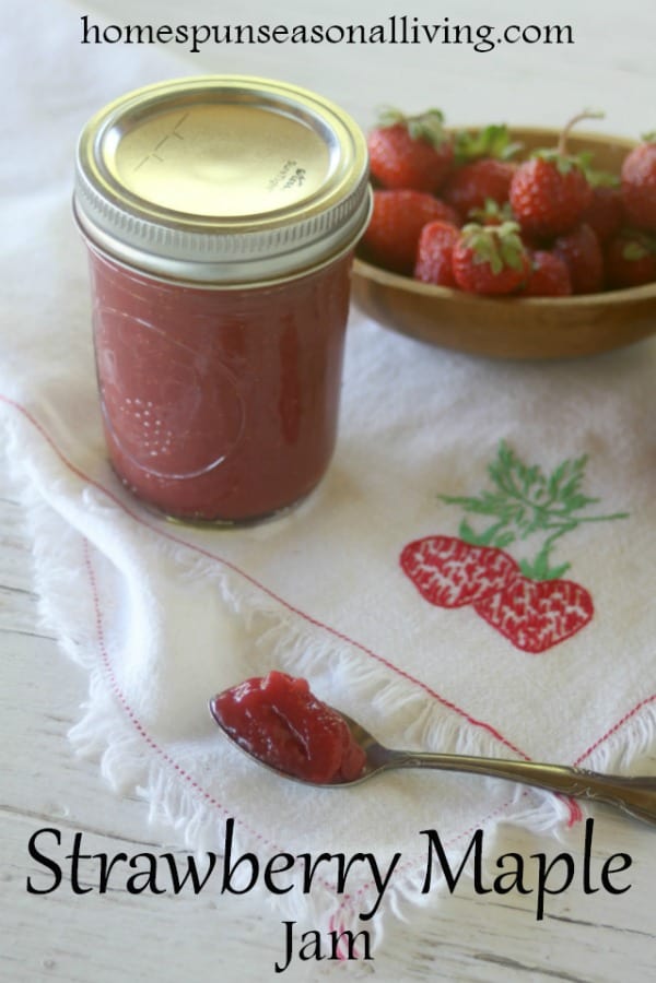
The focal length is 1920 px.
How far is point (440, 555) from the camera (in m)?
0.528
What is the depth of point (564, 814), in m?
0.461
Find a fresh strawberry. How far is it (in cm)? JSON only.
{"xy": [551, 189], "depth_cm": 56.2}
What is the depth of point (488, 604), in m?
0.515
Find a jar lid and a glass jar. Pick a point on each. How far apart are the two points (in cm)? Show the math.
Jar lid: at (223, 180), depth ≈ 48.7 cm
Glass jar: at (222, 286), depth ≈ 47.0 cm
Difference across the image ≈ 2.9 cm
Depth difference = 48.7 − 47.0 = 1.7 cm
Straight-line distance = √(difference across the image² + depth difference²) = √(2.9² + 1.7²) = 3.4 cm
